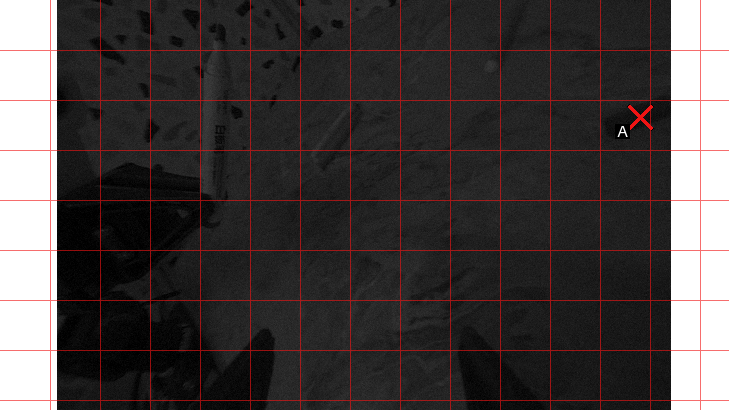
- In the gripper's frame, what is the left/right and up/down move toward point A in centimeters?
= right 21.8 / up 4.4
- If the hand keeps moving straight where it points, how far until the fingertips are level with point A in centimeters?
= 14.5
